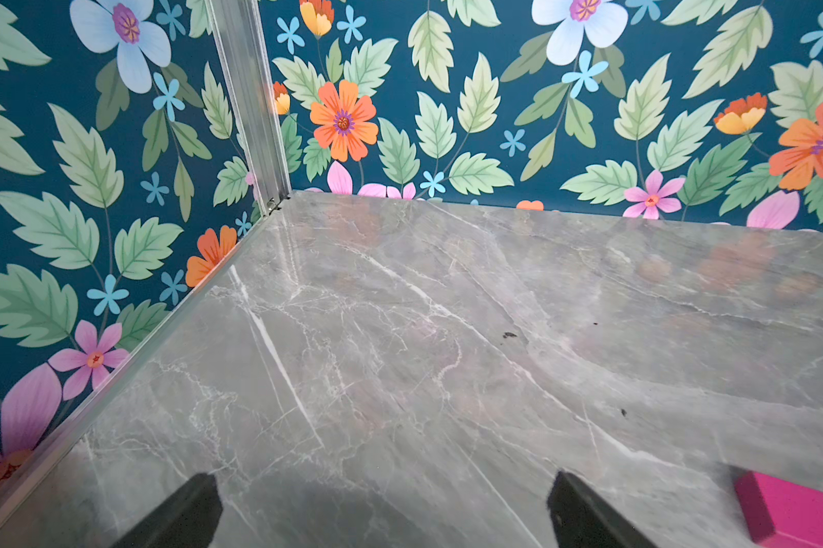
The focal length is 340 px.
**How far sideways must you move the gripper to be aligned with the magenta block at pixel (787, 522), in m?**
right by 0.178 m

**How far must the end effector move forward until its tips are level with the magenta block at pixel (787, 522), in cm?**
roughly 3.3 cm

